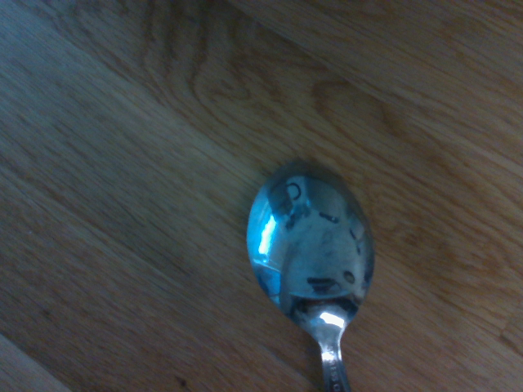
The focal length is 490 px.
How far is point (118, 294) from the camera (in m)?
0.18
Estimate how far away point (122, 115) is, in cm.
19.2
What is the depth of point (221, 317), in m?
0.18
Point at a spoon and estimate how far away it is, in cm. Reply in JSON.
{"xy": [311, 249], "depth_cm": 16.2}
